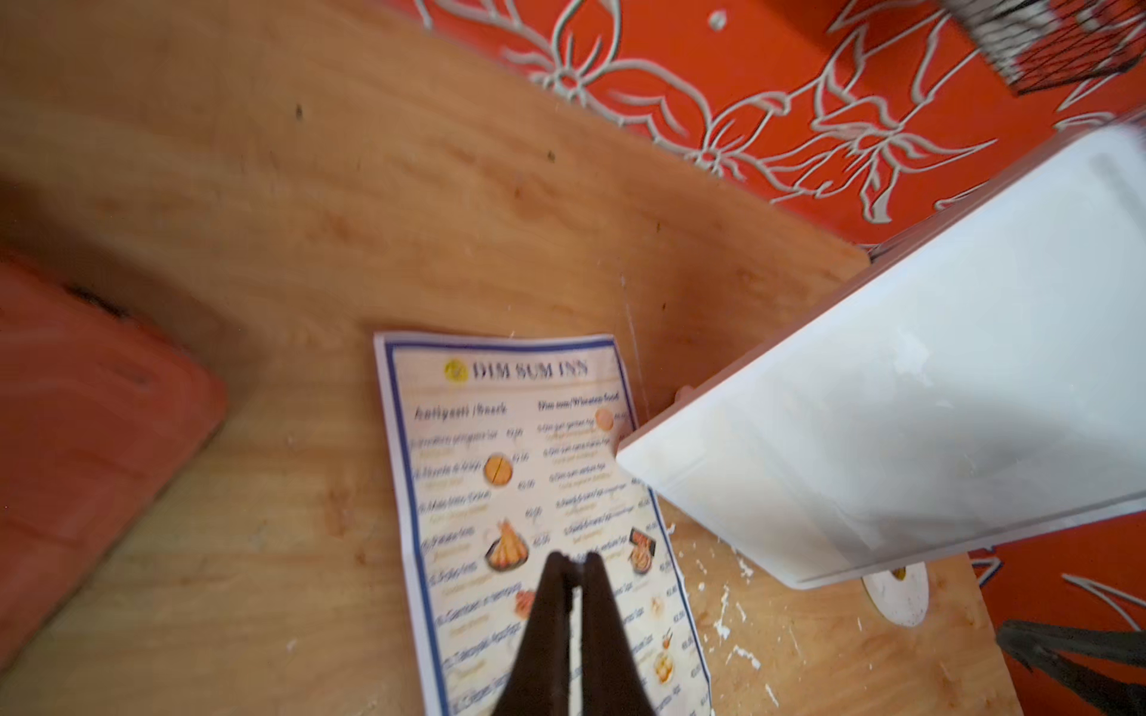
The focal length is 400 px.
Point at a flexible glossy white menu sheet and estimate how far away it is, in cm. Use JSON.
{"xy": [511, 419], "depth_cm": 30.8}
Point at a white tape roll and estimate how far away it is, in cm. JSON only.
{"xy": [901, 598], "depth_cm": 44.1}
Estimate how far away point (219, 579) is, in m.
0.20
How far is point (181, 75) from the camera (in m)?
0.28
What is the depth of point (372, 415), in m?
0.26
